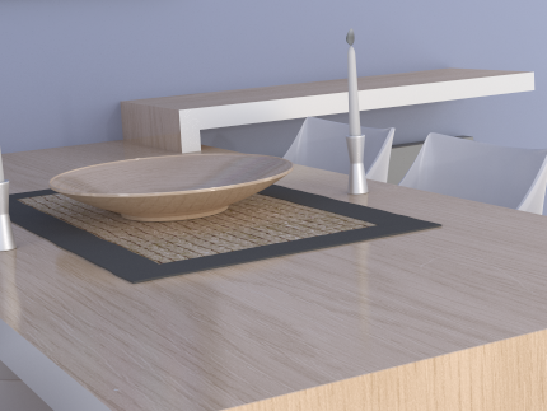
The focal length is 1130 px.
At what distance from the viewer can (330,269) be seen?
1.76 m

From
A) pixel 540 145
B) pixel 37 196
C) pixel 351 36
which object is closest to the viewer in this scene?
pixel 351 36

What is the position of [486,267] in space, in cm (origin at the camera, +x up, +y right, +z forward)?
(-9, 32, 170)

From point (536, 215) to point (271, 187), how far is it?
2.17ft

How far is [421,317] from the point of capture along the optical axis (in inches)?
57.9

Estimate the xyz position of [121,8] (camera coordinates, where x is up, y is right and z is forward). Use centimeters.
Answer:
(62, -48, 352)

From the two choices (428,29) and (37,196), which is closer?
(37,196)

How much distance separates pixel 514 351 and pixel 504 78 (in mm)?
2448

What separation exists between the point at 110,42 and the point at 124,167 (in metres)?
1.14

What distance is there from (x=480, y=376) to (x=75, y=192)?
100 centimetres

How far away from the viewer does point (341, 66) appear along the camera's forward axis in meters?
3.93

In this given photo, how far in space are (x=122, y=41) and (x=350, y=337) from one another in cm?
231

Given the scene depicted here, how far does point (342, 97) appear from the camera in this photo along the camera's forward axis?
341 cm

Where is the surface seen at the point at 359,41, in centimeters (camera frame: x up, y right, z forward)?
(58, 30, 395)

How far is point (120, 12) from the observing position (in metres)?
3.52

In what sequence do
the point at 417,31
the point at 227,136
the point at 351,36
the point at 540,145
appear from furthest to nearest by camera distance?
the point at 540,145
the point at 417,31
the point at 227,136
the point at 351,36

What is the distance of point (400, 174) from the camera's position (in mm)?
4012

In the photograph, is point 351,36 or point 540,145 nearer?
point 351,36

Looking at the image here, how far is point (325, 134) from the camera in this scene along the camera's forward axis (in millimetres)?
3209

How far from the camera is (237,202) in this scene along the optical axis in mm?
2353

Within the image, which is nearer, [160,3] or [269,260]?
[269,260]

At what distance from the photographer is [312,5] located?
3841mm

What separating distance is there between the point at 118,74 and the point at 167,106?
1.08ft
